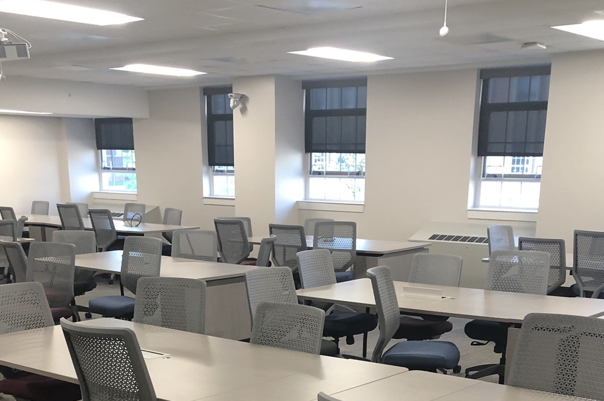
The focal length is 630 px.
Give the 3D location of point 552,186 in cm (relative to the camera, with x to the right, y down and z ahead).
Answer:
(299, -16, 752)

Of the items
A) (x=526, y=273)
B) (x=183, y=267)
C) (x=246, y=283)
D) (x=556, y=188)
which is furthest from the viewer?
(x=556, y=188)

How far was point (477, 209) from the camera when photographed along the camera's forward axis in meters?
8.52

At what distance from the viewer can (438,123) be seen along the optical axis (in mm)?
8761

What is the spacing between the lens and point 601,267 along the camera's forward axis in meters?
5.83

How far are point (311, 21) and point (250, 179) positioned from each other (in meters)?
4.48

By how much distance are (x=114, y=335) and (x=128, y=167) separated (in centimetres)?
1059

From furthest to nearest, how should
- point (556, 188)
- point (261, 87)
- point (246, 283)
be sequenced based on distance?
point (261, 87)
point (556, 188)
point (246, 283)

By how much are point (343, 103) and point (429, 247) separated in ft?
9.93

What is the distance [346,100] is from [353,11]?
4.54 metres

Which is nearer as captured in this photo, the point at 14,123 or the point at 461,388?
the point at 461,388

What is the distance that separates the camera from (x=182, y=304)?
387 centimetres

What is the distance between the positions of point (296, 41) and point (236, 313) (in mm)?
2861

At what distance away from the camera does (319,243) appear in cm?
676

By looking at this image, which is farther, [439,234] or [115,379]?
[439,234]

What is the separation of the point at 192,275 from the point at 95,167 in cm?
845

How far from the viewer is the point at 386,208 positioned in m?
9.33

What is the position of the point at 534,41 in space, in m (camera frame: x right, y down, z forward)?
(2.36, -1.62, 6.44)

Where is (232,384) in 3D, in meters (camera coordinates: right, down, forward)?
(-0.30, 0.80, 2.73)

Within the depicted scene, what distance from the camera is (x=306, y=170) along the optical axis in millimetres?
10469

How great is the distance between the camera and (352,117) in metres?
9.84

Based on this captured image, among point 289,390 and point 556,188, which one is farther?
point 556,188

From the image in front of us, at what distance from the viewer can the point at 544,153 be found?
7.56 meters
